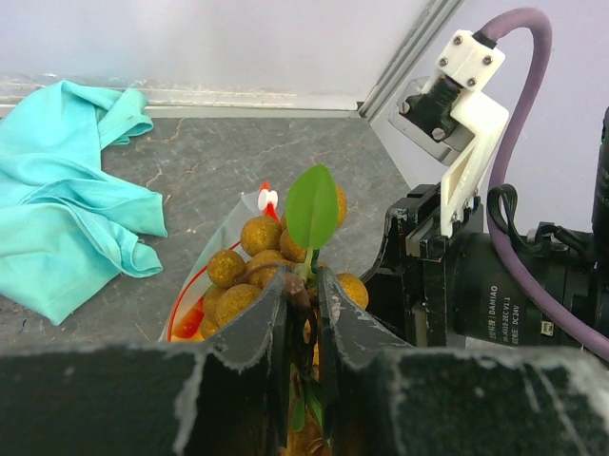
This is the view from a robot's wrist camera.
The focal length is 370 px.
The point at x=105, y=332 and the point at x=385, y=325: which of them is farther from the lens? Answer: The point at x=105, y=332
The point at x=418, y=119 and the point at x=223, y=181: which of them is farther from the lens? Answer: The point at x=223, y=181
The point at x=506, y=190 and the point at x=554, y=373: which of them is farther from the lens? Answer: The point at x=506, y=190
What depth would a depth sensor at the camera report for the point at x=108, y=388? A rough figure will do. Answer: 3 cm
